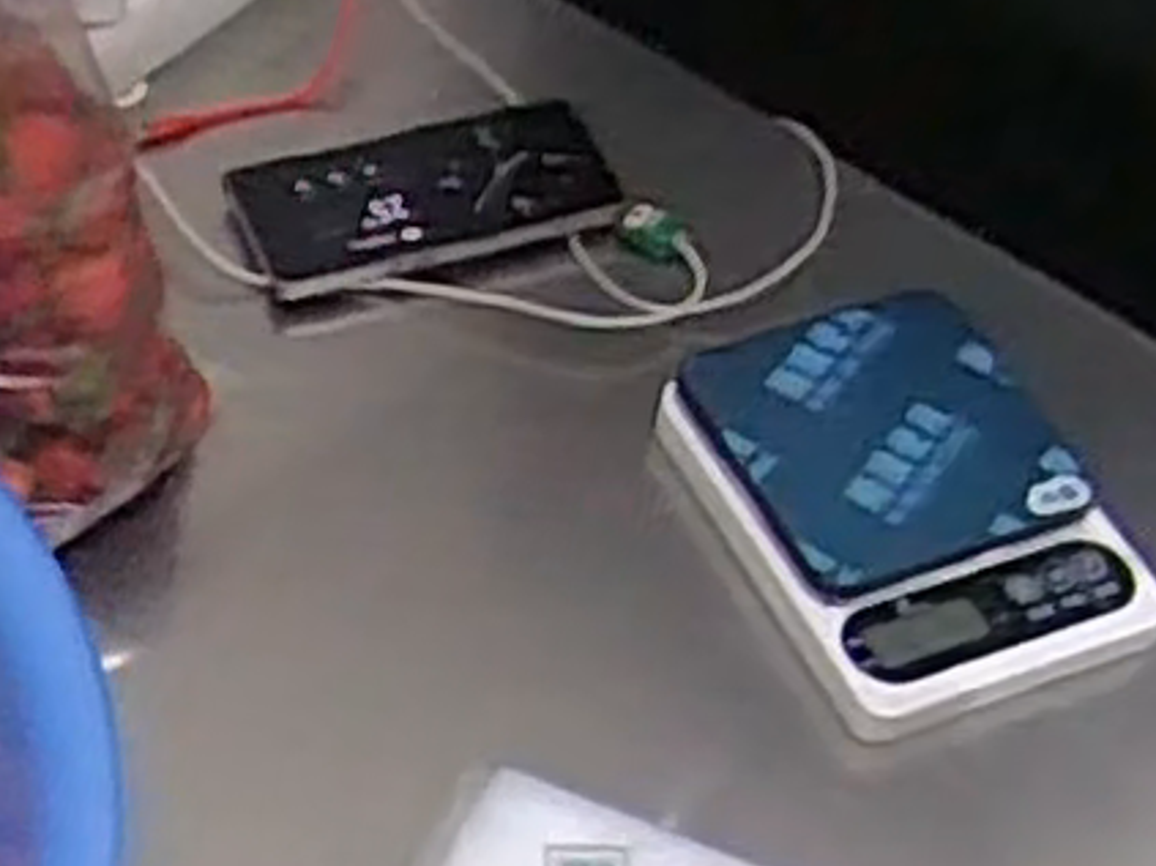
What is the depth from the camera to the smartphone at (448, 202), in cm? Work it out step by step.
Edges: (236, 245), (607, 160)
Real span across the view ≈ 16.3 cm
Span in pixels = √((607 - 236)² + (245 - 160)²) = 381 px
Focal length ≈ 1950 px
Depth = focal length × real span / span in pixels = 1950 × 16.3 / 381 = 83.4 cm
